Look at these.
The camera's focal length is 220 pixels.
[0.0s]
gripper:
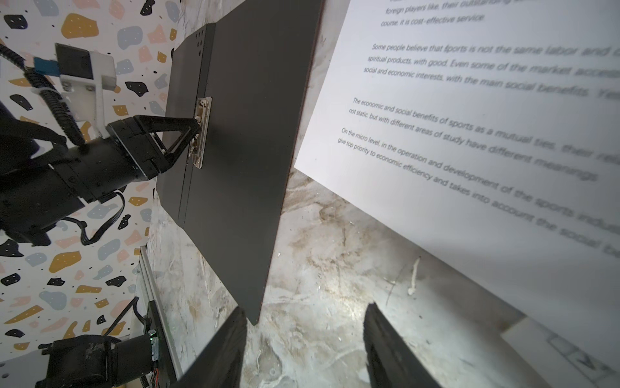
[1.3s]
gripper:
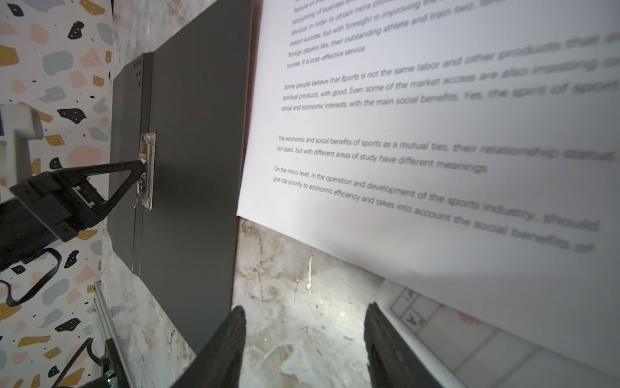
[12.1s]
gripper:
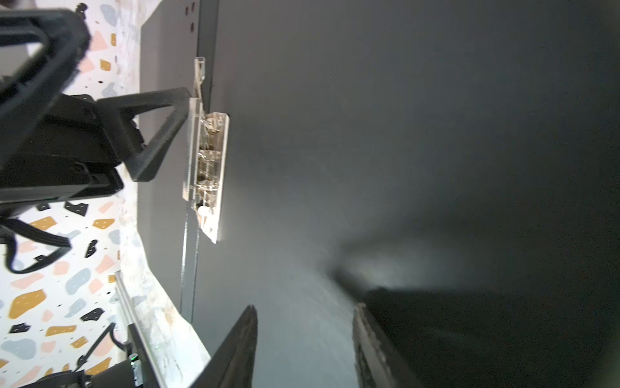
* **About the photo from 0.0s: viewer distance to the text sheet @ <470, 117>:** 9.7 cm
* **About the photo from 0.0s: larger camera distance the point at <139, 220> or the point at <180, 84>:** the point at <139, 220>
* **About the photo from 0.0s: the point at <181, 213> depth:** 38.0 cm
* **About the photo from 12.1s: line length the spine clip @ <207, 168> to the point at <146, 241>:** 25.2 cm
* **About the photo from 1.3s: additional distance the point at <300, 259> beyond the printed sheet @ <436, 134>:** 4.2 cm
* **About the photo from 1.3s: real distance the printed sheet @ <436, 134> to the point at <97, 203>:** 35.5 cm
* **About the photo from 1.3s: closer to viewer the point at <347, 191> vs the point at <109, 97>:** the point at <347, 191>
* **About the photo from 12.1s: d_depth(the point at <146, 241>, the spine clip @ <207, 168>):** 16.0 cm
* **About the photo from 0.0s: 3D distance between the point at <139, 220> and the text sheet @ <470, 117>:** 75.8 cm
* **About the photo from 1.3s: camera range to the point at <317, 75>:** 12.3 cm
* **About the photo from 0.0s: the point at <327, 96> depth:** 15.8 cm
